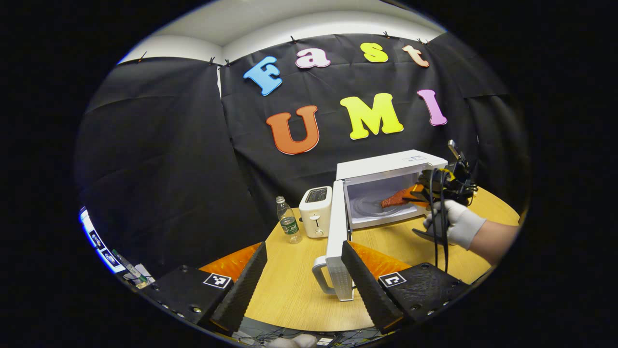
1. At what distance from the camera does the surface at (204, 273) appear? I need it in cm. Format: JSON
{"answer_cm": 6.4}
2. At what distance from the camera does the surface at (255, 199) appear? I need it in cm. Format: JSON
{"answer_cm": 94.5}
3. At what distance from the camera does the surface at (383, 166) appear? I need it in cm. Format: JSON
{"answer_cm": 49.7}
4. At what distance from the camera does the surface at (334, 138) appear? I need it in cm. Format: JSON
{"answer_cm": 84.9}
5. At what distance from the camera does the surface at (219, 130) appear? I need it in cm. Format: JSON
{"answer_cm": 76.0}
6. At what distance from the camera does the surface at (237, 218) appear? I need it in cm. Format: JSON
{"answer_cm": 79.5}
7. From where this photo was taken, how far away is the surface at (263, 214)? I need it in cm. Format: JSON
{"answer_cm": 98.1}
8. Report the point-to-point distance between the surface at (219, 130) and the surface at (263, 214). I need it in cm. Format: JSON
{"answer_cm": 67.1}
